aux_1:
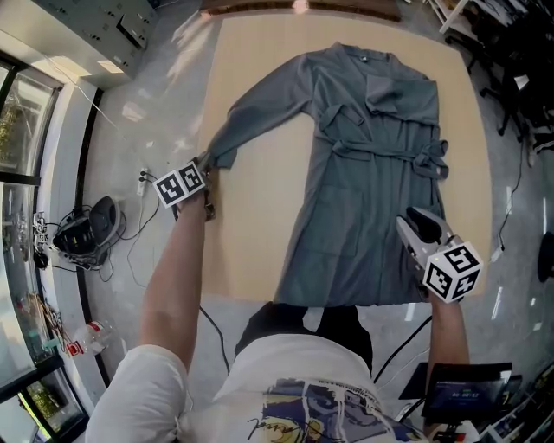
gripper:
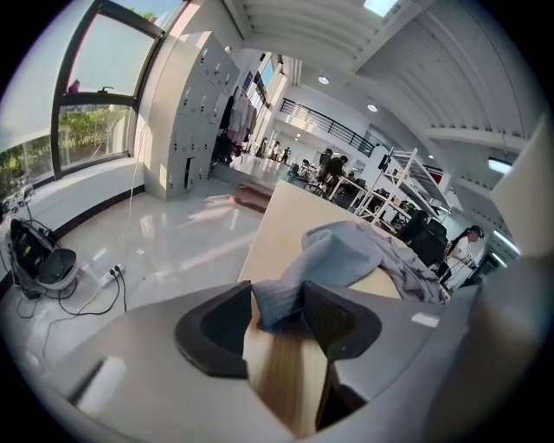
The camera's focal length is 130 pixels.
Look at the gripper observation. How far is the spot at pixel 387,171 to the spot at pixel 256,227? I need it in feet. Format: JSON {"result_ft": 8.5}
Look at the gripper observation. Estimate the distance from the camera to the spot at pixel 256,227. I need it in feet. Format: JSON {"result_ft": 5.2}
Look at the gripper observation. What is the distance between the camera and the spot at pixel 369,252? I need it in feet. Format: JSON {"result_ft": 0.9}
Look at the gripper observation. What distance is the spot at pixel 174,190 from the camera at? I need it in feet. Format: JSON {"result_ft": 4.3}
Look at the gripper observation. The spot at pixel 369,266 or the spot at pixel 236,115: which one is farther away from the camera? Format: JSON {"result": "spot at pixel 236,115"}
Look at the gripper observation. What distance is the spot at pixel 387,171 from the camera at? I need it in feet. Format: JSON {"result_ft": 6.4}
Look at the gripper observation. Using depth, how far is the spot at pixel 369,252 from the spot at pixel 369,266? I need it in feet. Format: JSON {"result_ft": 0.3}
